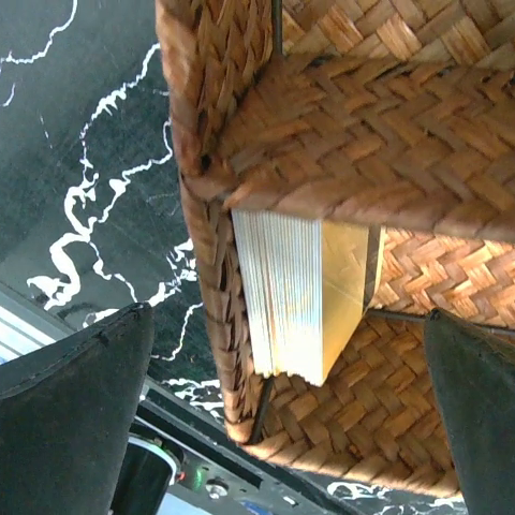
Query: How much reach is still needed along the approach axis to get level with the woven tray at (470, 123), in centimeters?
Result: 0.6 cm
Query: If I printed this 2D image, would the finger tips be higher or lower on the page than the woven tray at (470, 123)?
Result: lower
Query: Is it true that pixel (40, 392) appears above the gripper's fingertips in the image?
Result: no
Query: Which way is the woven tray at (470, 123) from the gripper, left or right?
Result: right
